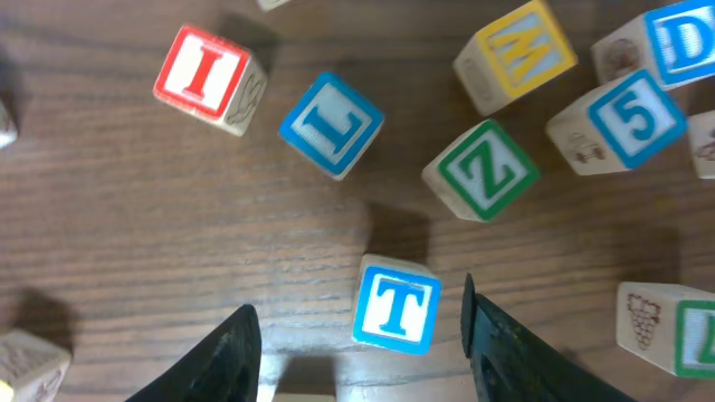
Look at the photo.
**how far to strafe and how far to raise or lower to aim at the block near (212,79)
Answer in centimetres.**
left 5.4, up 5.5

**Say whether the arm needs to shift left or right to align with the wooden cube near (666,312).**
right

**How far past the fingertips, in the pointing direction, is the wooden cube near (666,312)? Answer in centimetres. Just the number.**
4.0

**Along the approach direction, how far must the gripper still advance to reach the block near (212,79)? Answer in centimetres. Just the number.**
7.2

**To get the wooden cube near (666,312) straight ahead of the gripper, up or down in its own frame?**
down

